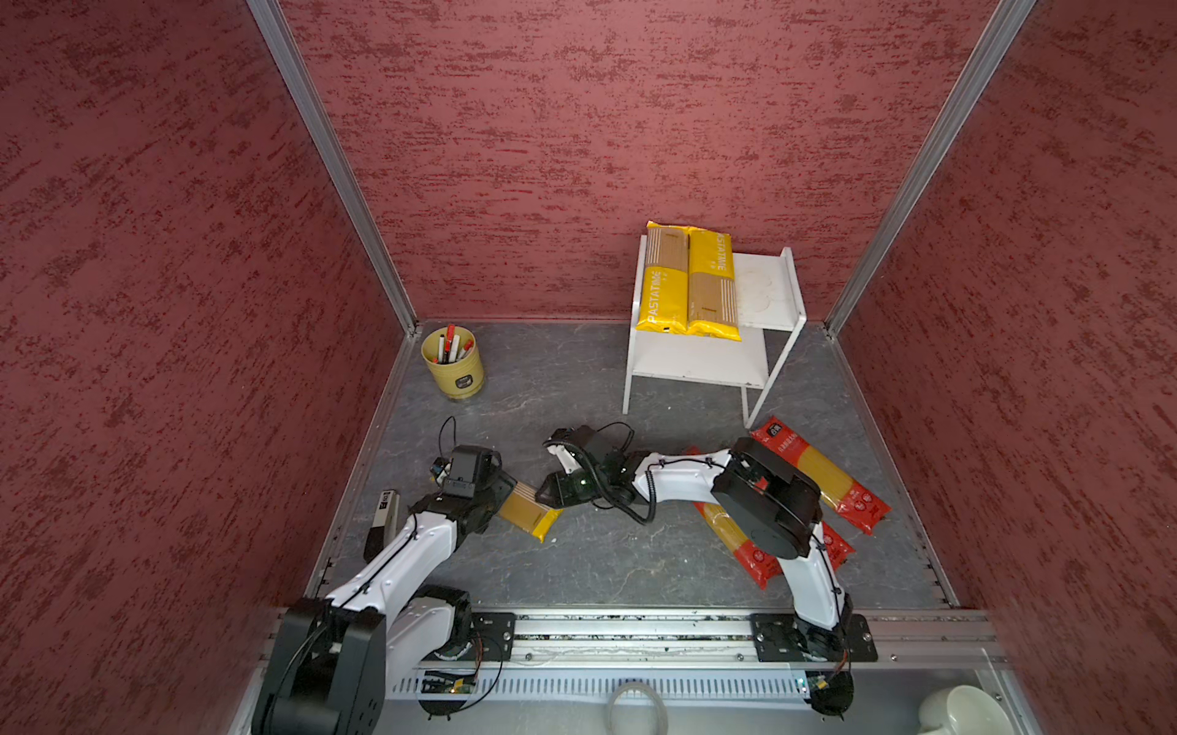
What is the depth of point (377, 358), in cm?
111.0
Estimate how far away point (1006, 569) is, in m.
0.74
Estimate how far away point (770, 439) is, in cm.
97.7
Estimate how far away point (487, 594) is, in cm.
80.1
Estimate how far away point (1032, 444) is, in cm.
69.5
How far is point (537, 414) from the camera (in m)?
1.05
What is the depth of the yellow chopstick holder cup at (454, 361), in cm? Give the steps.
Real span ≈ 17.1 cm
Edges: (442, 325), (465, 397)
Span in the image = √((465 − 442)² + (397 − 325)²) = 76 px
Focal length ≈ 440 px
Depth = focal length × real span / span in the image = 440 × 17.1 / 76 = 99.0 cm
